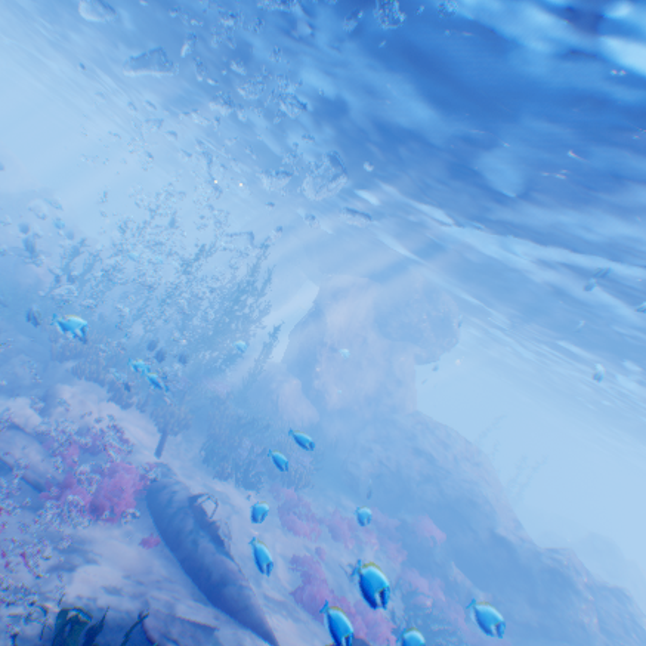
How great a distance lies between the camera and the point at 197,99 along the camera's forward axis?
22.5 meters

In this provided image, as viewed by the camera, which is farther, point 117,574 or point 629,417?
point 629,417

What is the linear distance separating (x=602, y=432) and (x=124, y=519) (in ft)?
167

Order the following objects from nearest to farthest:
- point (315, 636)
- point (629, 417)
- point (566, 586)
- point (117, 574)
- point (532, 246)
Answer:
point (117, 574) < point (315, 636) < point (532, 246) < point (566, 586) < point (629, 417)

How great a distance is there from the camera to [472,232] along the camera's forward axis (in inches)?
748

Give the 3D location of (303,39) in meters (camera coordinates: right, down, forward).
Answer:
(-0.55, -7.69, 12.58)

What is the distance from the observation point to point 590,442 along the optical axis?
64504mm

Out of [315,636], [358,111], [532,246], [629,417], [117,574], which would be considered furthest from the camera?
[629,417]

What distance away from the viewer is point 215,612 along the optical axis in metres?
8.15

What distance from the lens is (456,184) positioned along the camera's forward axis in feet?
51.8

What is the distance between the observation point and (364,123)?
15281 mm

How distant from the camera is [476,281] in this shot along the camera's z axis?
81.9ft

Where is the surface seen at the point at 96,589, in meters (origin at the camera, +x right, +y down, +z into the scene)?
(-3.42, 4.00, 6.99)

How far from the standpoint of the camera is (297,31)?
1240cm

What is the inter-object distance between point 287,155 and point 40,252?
1261cm

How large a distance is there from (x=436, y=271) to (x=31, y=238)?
2036 cm

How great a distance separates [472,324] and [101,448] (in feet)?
94.7

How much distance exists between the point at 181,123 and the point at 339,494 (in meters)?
23.5

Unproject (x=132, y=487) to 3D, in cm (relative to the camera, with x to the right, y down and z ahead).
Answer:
(-468, 399, 1133)

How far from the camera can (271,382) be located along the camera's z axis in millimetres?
25607

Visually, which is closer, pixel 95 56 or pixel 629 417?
pixel 95 56

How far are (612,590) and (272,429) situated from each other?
49.9 ft

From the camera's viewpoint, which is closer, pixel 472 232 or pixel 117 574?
pixel 117 574
